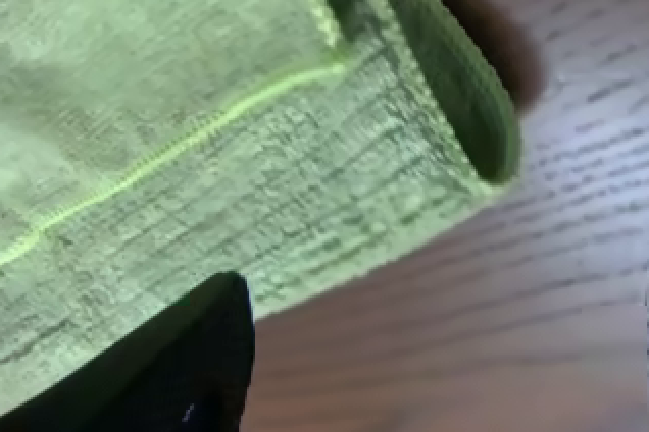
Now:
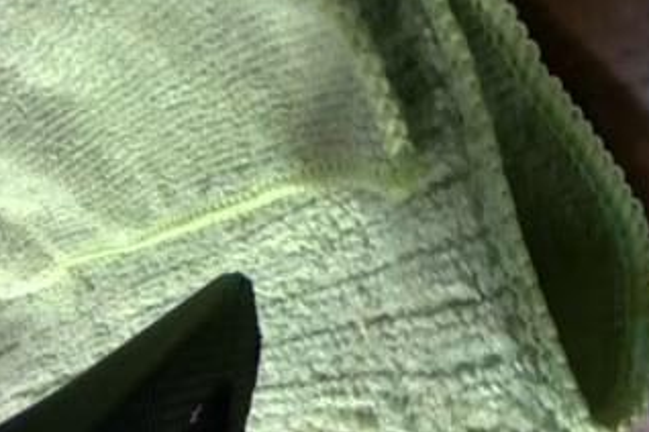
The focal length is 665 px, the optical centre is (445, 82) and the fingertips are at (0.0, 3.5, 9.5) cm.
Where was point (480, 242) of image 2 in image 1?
[399, 89]
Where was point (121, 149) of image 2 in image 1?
[101, 104]
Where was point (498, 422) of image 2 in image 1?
[425, 198]
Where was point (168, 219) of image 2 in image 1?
[146, 154]
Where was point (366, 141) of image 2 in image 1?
[311, 42]
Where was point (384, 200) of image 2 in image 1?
[327, 88]
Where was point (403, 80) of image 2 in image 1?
out of view
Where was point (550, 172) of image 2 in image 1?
[433, 56]
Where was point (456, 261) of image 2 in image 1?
[385, 105]
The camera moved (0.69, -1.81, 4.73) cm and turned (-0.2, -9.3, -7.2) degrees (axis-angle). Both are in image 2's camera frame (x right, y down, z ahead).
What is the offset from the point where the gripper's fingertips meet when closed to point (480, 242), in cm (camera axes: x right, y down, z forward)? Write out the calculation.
Match in image 1: (399, 89)
Lens distortion: small
Without the rotation = (399, 89) rotated by (0.2, 9.3, 7.2) degrees = (507, 88)
Parallax in y = 88 − 242 = -154 px
Pixels from centre = 88 − 82 = 6 px
Depth = (focal length × move down − pixels from centre × move ahead) / parallax = (665 × (-1.81) − 6 × 4.73) / (-154) = (-1203.65 − 28.38) / (-154) = -1232.03 / (-154) = 8.0 cm
Right of the camera = (x − centre x) × depth / focal length = (480 − 445) × 8.0 / 665 = 0.4 cm
Down from the camera = (y − centre y) × depth / focal length = (242 − 82) × 8.0 / 665 = 1.9 cm
From the fingertips = (right, down, depth) − fingertips = (0.4, 1.9, 8.0) − (0.0, 3.5, 9.5) = (0.4, -1.6, -1.5) cm
Between the fingers? no
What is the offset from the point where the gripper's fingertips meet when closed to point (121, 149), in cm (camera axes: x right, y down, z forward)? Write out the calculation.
Match in image 1: (101, 104)
Lens distortion: small
Without the rotation = (101, 104) rotated by (0.2, 9.3, 7.2) degrees = (228, 66)
Parallax in x = 228 − 121 = 107 px
Pixels from centre = 228 − 445 = -217 px
Depth = (focal length × move right − pixels from centre × move ahead) / parallax = (665 × 0.69 − (-217) × 4.73) / 107 = (458.85 − (-1026.41)) / 107 = 1485.26 / 107 = 13.9 cm
Right of the camera = (x − centre x) × depth / focal length = (121 − 445) × 13.9 / 665 = -6.8 cm
Down from the camera = (y − centre y) × depth / focal length = (149 − 82) × 13.9 / 665 = 1.4 cm
From the fingertips = (right, down, depth) − fingertips = (-6.8, 1.4, 13.9) − (0.0, 3.5, 9.5) = (-6.8, -2.1, 4.4) cm
Between the fingers? no
